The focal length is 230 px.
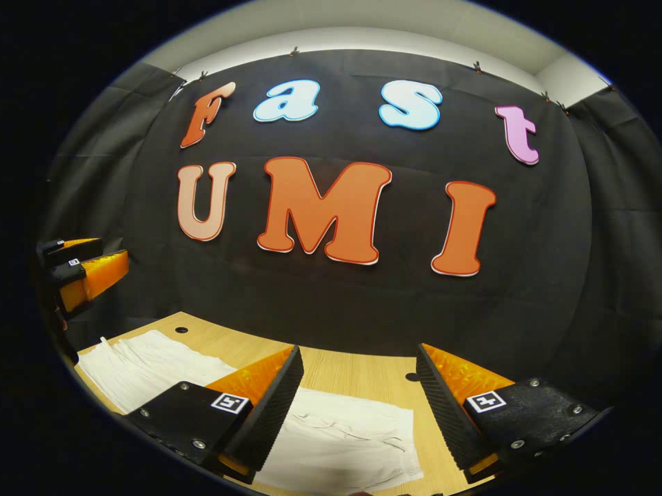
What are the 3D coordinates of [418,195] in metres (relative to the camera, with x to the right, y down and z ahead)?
(0.225, -0.157, 0.526)

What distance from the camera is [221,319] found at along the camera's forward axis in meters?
0.69

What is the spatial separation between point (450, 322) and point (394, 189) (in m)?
0.48

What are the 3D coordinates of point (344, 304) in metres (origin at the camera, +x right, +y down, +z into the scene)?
(0.036, 0.182, 0.611)

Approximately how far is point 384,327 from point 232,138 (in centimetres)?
82.6

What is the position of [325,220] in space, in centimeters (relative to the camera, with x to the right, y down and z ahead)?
(-1.6, -8.1, 56.5)

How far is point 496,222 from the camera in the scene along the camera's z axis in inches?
19.36

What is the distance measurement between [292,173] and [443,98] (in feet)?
1.76

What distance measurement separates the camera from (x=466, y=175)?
492mm

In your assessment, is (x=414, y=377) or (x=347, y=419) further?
(x=414, y=377)

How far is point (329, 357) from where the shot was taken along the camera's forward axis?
0.63 m

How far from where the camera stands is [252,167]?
57.6 centimetres

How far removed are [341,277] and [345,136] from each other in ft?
1.45

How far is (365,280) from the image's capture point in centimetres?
58.9

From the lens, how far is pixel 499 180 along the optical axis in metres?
0.47

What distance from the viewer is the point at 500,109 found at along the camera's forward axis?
1.383 feet

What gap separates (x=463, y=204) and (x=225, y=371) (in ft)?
2.65

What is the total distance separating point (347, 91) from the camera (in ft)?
1.64

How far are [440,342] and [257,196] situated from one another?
0.76 meters

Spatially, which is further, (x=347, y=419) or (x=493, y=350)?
(x=493, y=350)
